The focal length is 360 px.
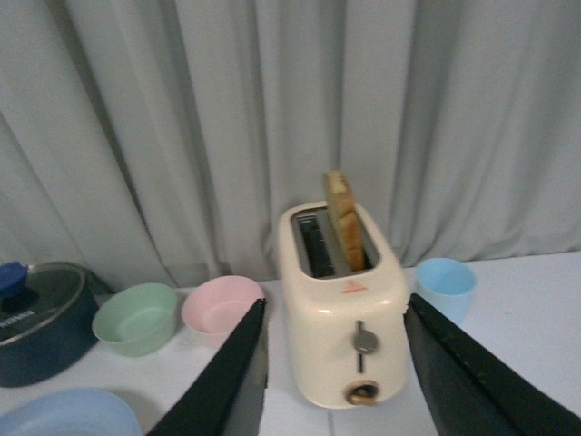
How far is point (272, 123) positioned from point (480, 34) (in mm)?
247

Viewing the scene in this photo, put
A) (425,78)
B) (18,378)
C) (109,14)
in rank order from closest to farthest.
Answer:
(109,14) → (425,78) → (18,378)

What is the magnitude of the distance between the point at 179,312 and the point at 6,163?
312mm

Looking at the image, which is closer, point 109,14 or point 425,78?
point 109,14

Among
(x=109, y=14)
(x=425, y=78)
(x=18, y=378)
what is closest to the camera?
(x=109, y=14)

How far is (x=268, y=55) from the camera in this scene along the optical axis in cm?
38.8

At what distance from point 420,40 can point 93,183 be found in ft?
1.456

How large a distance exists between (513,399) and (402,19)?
398mm

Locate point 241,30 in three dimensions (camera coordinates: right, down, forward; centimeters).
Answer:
(-5.4, -20.7, 38.8)

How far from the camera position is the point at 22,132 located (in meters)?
0.426

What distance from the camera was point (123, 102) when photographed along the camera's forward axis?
0.432m

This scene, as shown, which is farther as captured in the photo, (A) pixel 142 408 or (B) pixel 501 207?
(B) pixel 501 207

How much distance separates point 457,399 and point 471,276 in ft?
1.459

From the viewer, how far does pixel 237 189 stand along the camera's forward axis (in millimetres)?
485

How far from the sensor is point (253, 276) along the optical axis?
60.1 centimetres

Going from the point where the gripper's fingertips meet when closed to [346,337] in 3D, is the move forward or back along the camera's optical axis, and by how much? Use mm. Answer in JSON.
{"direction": "forward", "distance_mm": 241}

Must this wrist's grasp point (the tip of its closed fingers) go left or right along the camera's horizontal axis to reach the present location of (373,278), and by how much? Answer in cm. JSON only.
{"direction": "right", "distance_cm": 7.5}

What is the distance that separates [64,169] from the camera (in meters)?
0.459

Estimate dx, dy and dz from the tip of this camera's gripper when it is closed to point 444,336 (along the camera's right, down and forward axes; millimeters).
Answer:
(26, 3, -21)

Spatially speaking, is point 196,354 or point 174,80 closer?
point 174,80

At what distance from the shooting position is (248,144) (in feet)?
1.484

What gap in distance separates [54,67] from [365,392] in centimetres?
49.0

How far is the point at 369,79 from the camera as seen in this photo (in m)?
0.408

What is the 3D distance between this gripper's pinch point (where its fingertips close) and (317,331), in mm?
257

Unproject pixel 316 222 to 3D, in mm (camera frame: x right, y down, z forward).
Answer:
(34, 1, 479)

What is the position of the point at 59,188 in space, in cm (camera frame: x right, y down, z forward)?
(-30.7, -4.5, 47.5)

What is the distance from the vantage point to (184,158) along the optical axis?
45.9 centimetres
